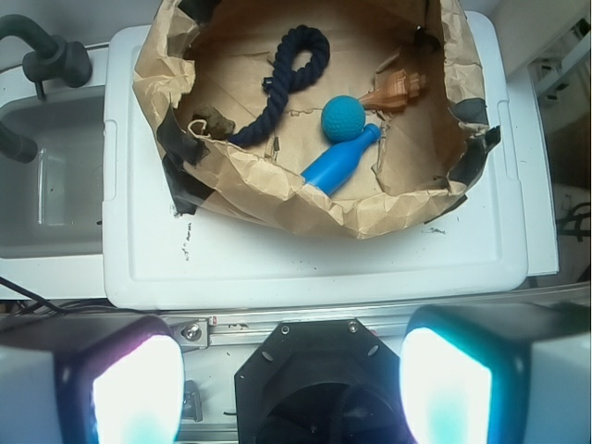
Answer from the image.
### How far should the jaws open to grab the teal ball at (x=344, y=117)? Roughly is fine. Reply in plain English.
The real-world width of the teal ball at (x=344, y=117) is close to 4 cm.

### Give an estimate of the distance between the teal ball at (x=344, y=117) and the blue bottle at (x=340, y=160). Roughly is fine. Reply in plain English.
Straight-line distance, the teal ball at (x=344, y=117) to the blue bottle at (x=340, y=160): 4 cm.

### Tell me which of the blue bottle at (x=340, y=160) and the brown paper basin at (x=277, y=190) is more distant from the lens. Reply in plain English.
In this photo, of the blue bottle at (x=340, y=160) and the brown paper basin at (x=277, y=190), the more distant one is the blue bottle.

